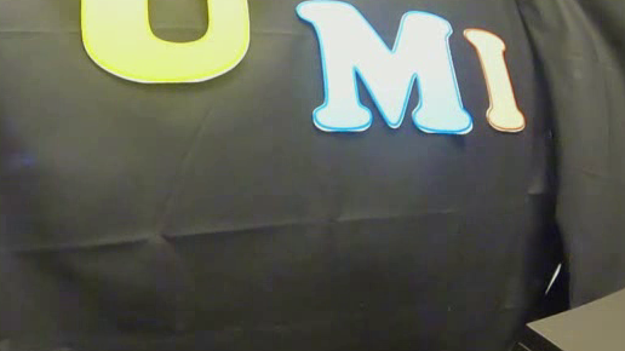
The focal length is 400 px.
Camera-to-point at (124, 156) range?
=> 53.8 centimetres
How much is the distance from the point at (227, 268) to the point at (45, 179)?
=> 32.8 centimetres
Find the distance between the point at (67, 79) and the point at (124, 156).
=> 16.5 centimetres
How far is the point at (118, 173) away from the point at (475, 104)?
=> 75.6 centimetres
Depth of the point at (206, 86) from the viewer?
=> 60.8 centimetres
Which one is deeper in the image, the point at (227, 268) or the point at (45, 179)?
=> the point at (227, 268)
I need to know: is the point at (118, 173) over 90 centimetres from the camera?
=> no
In this picture, how far from the camera is the point at (475, 104)?
=> 84.2 centimetres
